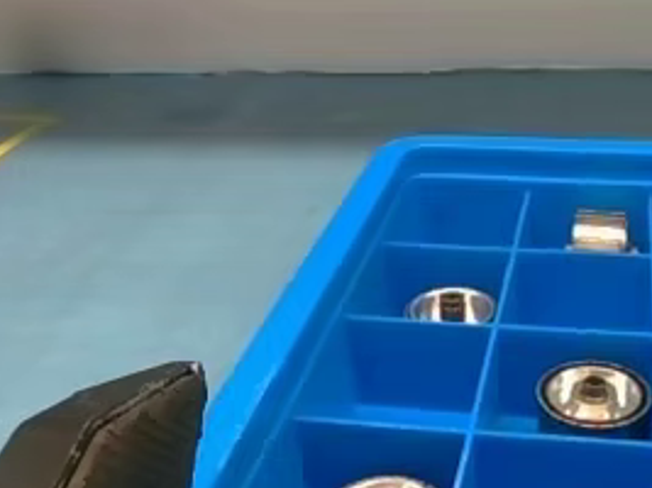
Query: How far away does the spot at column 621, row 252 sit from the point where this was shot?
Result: 36.2 centimetres
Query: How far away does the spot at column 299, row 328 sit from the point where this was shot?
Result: 28.0 centimetres
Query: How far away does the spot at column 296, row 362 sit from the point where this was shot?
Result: 27.4 centimetres
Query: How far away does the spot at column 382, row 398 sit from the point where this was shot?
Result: 32.1 centimetres
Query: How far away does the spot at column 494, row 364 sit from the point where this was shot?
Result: 29.6 centimetres
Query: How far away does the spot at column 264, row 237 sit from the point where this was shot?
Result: 45.6 centimetres
